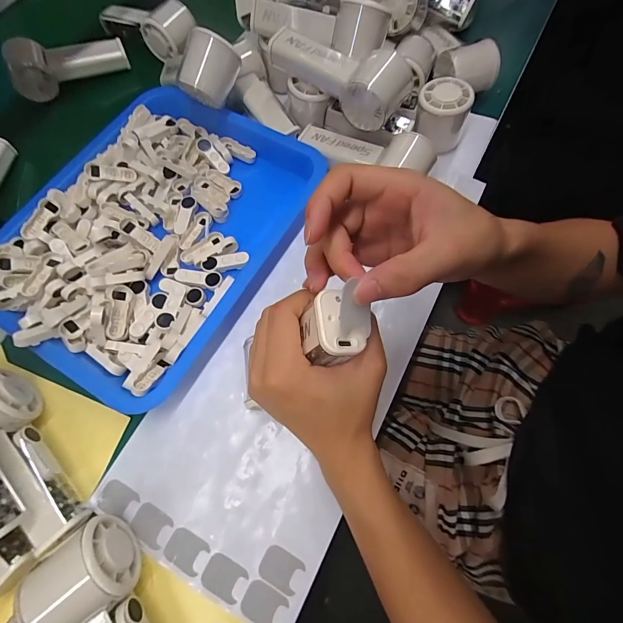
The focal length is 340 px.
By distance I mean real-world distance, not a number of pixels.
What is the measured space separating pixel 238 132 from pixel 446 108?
23.6 centimetres

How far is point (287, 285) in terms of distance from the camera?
36.9 centimetres

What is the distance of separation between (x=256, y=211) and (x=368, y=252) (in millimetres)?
200

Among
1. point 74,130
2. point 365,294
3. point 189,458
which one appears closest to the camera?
point 365,294

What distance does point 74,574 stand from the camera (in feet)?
0.797

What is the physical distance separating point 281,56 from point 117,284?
293mm

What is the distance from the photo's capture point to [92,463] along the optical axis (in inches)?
12.27

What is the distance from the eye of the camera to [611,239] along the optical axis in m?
0.310

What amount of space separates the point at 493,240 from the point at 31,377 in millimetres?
409

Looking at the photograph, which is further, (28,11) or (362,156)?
(28,11)

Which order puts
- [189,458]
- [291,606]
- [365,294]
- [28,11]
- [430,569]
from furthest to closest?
[28,11] > [189,458] > [291,606] > [430,569] > [365,294]

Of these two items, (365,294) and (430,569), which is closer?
(365,294)

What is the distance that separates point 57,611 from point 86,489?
0.286 ft

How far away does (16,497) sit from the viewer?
0.266m

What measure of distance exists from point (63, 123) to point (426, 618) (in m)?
0.703

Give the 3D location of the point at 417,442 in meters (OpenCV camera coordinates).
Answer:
(0.144, 0.176, 0.477)

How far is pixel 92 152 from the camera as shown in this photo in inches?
15.47

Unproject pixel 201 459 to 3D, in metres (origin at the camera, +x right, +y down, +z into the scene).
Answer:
(-0.098, 0.131, 0.311)

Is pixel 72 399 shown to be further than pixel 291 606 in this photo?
Yes

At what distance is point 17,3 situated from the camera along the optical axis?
579 mm

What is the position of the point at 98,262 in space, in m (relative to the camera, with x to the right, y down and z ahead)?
(-0.212, -0.050, 0.340)

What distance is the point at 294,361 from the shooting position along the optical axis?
8.04 inches

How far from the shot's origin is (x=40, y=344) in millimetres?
315
